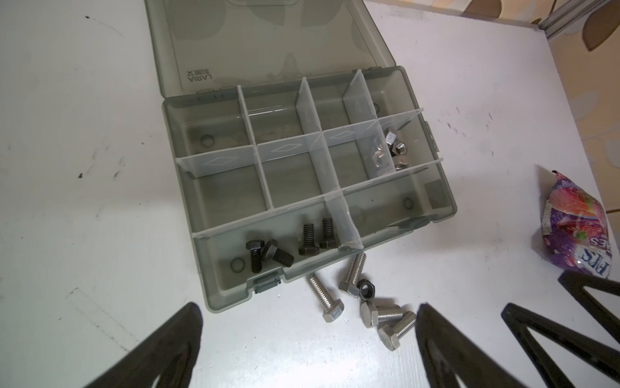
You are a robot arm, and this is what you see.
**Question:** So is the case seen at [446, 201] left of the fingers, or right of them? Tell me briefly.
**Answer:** Hmm, right.

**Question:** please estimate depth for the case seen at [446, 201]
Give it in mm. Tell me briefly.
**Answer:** That's 277 mm.

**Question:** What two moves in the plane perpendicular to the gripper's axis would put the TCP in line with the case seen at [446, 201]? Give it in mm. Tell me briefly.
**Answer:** It's 176 mm to the right and 46 mm down.

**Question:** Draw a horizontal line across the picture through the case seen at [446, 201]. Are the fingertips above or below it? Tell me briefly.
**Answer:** In the picture, the fingertips are below the case seen at [446, 201].

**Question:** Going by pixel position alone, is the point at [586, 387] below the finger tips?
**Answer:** Yes.

